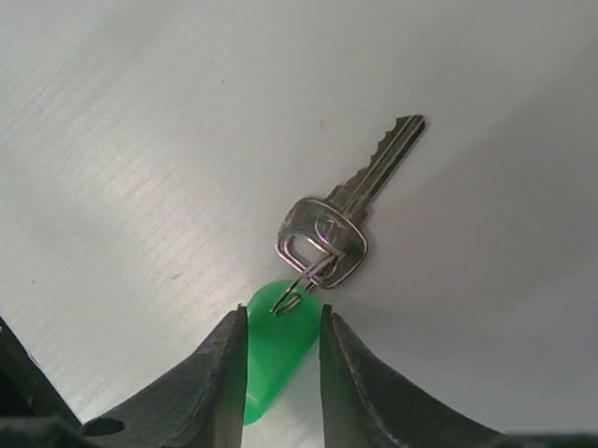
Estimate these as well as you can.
What is the current distance between the fingertips and the green tag? Tell me briefly.
Approximately 4 millimetres.
